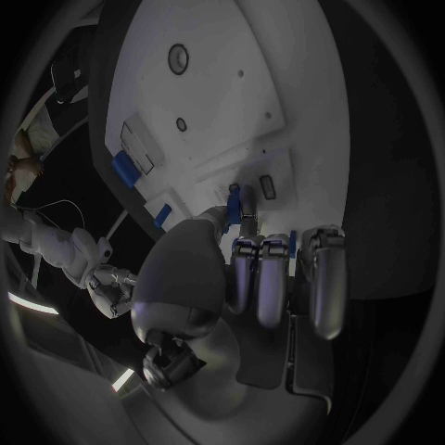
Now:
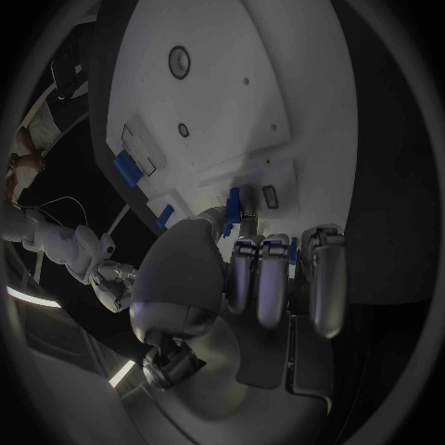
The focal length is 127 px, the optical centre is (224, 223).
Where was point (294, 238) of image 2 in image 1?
[293, 231]
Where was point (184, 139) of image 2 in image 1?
[181, 134]
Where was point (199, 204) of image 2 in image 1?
[197, 201]
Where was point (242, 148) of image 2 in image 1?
[238, 139]
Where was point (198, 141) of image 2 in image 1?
[196, 135]
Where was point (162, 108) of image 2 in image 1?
[161, 104]
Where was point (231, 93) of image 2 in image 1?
[227, 86]
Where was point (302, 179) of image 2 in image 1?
[298, 167]
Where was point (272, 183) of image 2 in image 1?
[268, 172]
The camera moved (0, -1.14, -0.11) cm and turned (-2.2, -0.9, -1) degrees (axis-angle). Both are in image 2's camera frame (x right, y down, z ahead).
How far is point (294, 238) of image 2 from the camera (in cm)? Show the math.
Same point in image 1: (293, 231)
Lens distortion: too large to triangulate
Estimated depth ≈ 15.0 cm
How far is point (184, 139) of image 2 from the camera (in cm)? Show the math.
Same point in image 1: (181, 134)
Lens distortion: too large to triangulate
Estimated depth ≈ 11.6 cm
